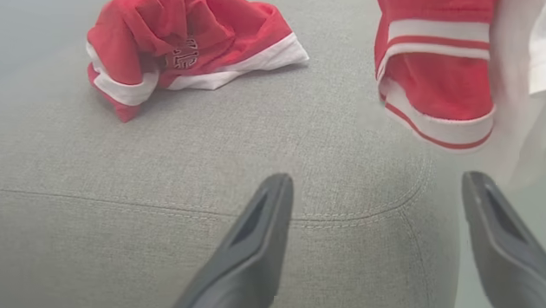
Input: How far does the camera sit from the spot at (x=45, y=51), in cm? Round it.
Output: 90 cm.
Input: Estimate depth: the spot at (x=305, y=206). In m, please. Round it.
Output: 0.31 m.
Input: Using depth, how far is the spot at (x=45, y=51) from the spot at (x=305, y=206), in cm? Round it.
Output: 77 cm.
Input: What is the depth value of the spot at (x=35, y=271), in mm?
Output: 387 mm.
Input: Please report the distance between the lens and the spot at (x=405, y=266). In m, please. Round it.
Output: 0.30 m.
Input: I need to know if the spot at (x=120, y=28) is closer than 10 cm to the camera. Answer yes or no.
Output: No.
